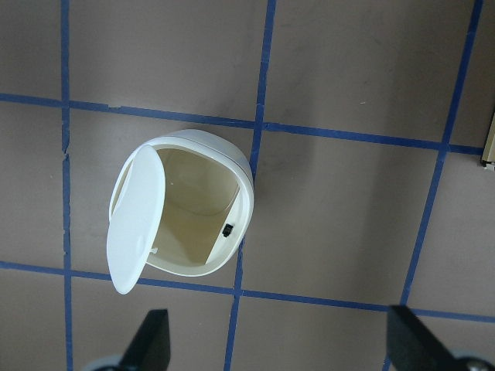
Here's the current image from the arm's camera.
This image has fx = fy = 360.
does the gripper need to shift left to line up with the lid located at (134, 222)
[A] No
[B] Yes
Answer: B
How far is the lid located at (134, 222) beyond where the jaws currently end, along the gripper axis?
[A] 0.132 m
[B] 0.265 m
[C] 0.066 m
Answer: A
